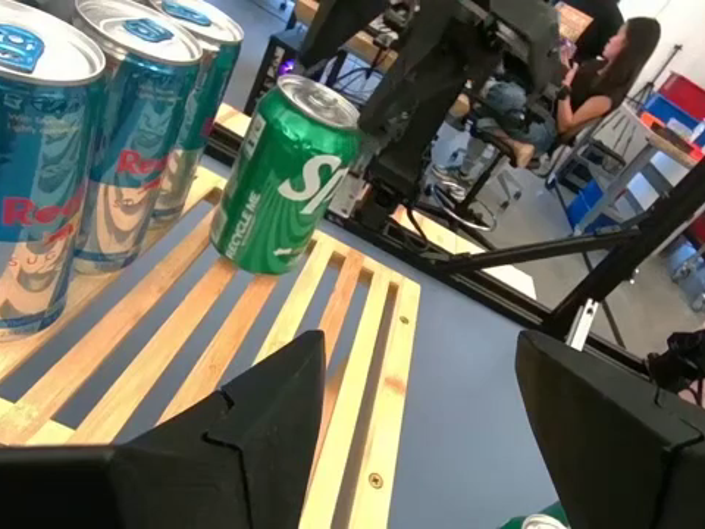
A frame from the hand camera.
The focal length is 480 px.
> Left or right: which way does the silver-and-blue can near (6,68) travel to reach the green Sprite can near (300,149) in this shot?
Right.
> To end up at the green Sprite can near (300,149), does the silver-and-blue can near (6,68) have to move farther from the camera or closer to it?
Farther.
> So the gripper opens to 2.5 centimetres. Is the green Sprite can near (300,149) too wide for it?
Yes.
